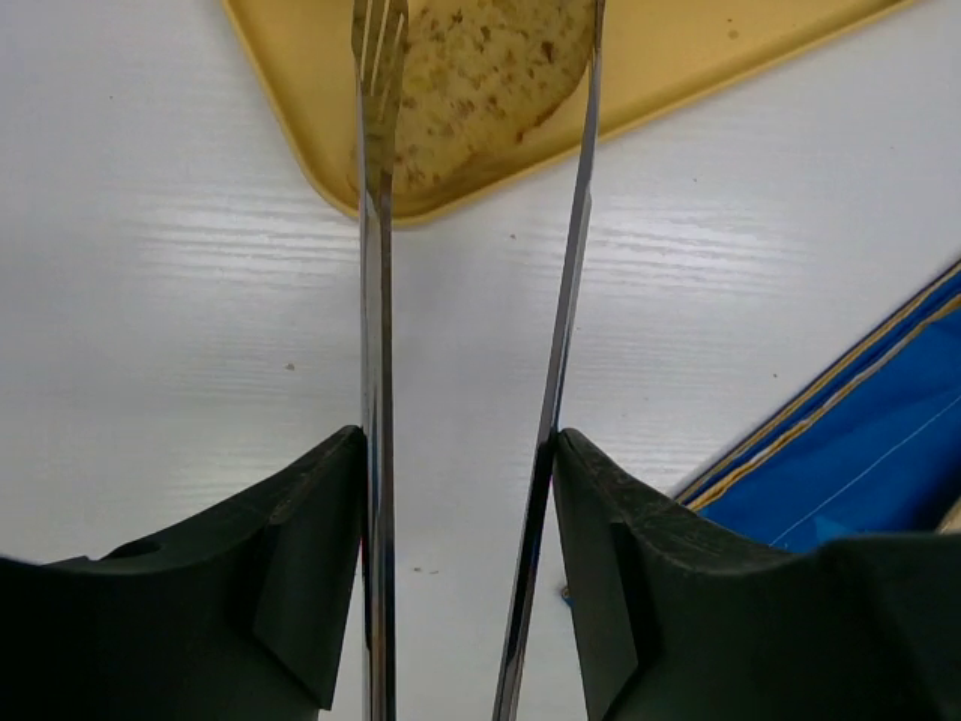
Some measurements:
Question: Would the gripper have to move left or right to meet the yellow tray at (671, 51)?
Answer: right

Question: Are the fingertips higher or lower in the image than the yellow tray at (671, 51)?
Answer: lower

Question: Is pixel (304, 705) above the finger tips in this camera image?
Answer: no

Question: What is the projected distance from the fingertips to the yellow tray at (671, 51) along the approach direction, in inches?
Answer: 5.9in

